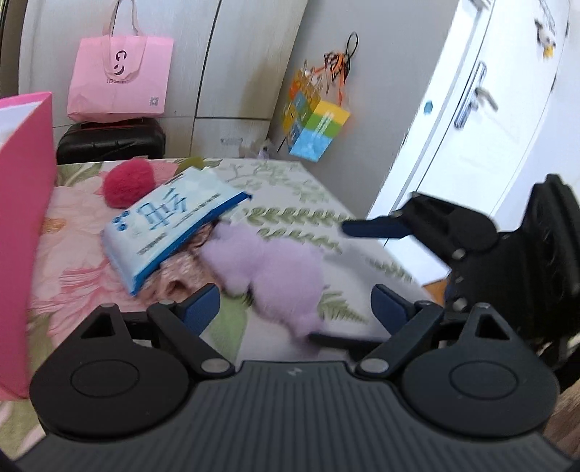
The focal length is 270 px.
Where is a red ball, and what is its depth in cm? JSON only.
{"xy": [129, 180], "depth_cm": 23.6}
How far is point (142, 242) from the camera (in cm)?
18.1
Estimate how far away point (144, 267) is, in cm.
16.9
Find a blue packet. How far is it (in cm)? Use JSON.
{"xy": [140, 238], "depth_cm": 18.4}
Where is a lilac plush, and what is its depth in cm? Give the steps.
Position in the image: (282, 271)
Edge pixels: (212, 237), (319, 300)
Span in the image = sqrt((319 - 212)^2 + (300 - 237)^2) = 124 px
Physical span: about 9.6 cm
Depth = focal length * physical span / span in the image = 270 * 9.6 / 124 = 20.9 cm
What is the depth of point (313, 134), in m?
0.75
